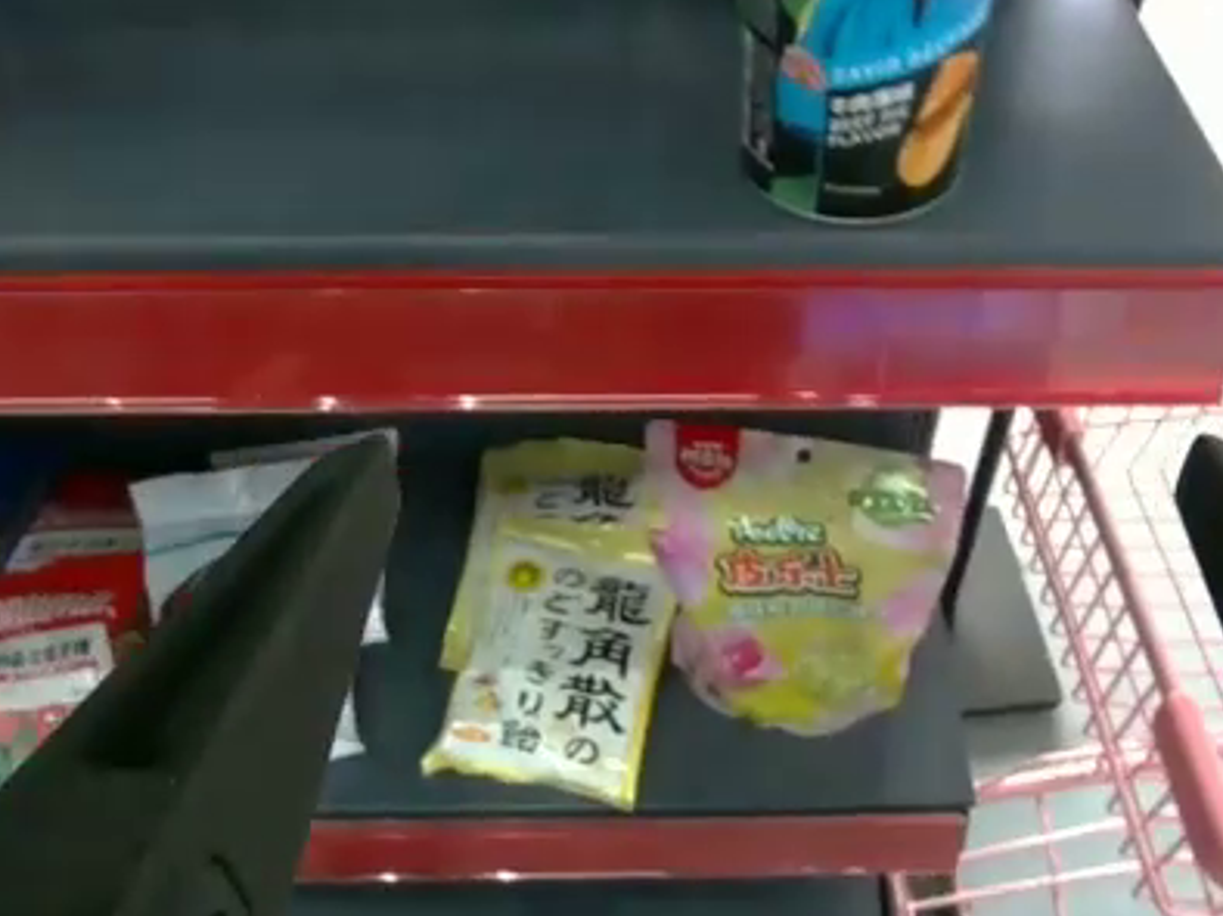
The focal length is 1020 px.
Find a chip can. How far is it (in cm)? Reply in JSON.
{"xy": [864, 20], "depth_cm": 23.6}
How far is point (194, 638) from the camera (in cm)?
8.7
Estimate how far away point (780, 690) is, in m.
0.614
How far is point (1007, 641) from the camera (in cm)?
122.3
